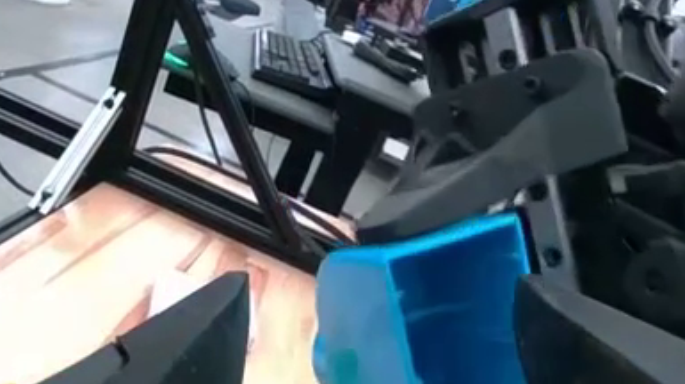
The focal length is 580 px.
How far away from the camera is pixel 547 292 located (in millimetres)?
97

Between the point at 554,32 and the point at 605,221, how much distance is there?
0.196 ft

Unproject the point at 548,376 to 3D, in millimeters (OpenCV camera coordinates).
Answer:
(33, 29, 93)

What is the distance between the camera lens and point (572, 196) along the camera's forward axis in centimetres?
17.8

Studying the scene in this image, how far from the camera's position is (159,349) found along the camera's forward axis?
7.2cm

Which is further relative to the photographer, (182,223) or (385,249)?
(182,223)

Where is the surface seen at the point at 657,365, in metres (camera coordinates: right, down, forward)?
(0.038, 0.021, 0.071)

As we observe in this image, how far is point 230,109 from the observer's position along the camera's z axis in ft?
1.972

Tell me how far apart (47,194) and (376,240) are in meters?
0.521

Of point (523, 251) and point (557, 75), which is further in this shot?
point (557, 75)

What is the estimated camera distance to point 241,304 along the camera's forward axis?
0.098m

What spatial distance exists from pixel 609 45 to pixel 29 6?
4648 millimetres

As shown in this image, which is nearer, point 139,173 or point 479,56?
point 479,56

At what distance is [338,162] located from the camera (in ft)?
3.468

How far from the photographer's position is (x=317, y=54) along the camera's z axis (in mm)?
1276

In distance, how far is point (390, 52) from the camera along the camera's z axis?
1314 millimetres

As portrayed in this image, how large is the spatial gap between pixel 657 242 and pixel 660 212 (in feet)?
0.036

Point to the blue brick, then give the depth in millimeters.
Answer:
(427, 356), 136 millimeters
